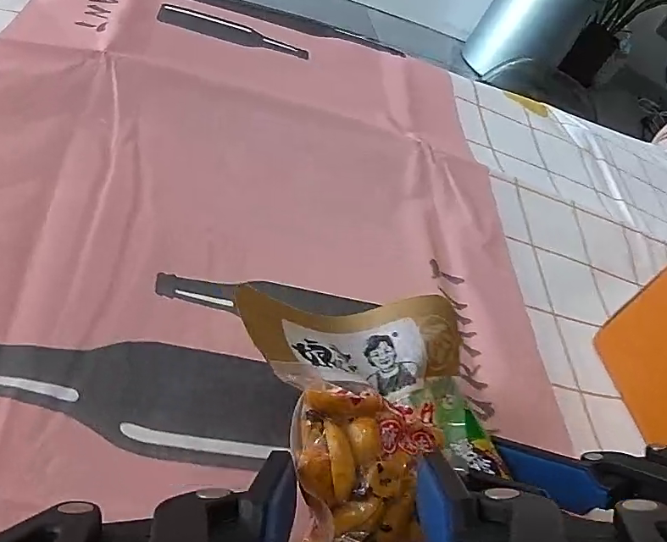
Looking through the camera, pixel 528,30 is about 148.2 cm away.
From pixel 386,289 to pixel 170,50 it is 18.4 cm.
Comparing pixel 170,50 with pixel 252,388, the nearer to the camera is pixel 252,388.
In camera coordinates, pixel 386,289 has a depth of 27.8 cm.
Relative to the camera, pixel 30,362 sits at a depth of 18.7 cm.
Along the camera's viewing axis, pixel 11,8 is 30.7 cm out.
